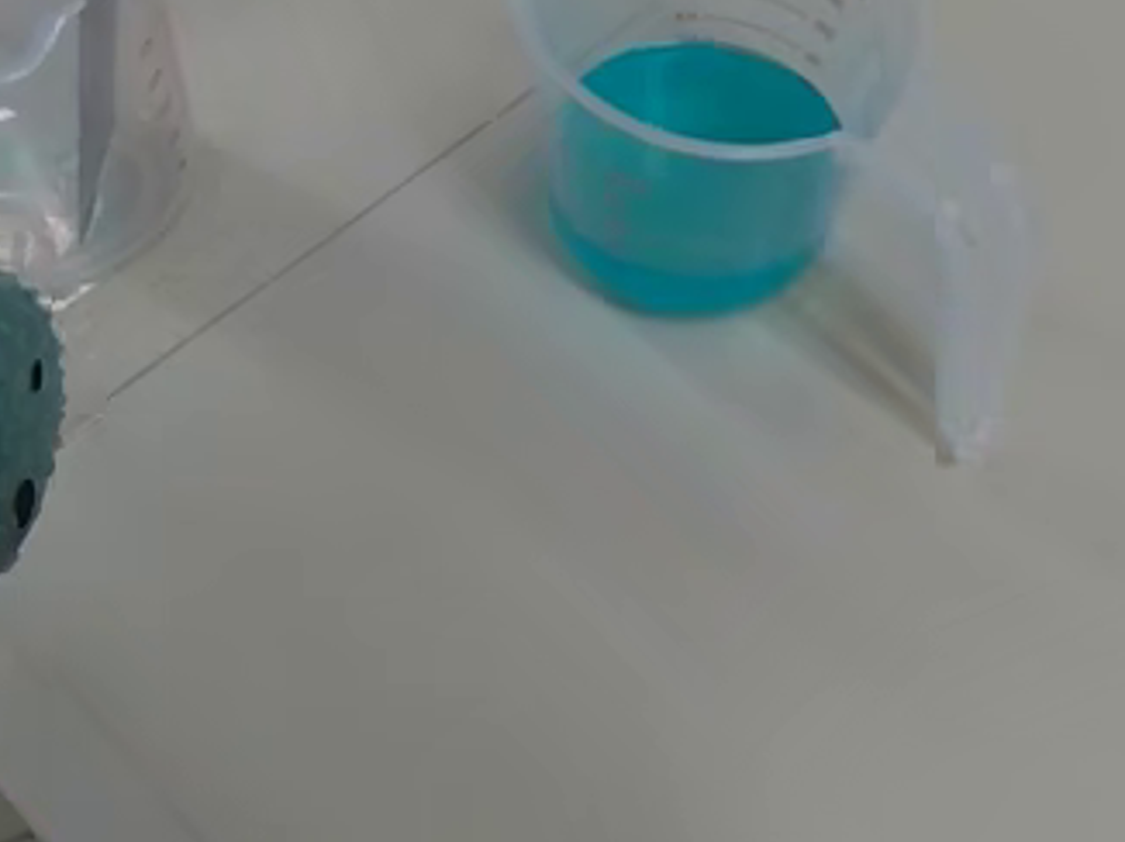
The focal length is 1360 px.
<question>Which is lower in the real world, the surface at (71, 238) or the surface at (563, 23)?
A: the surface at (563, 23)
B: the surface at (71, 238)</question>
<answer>B</answer>
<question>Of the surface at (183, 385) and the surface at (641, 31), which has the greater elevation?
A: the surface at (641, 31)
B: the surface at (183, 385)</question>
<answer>A</answer>
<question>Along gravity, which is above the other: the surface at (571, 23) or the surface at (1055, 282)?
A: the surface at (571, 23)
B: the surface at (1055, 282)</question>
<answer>A</answer>
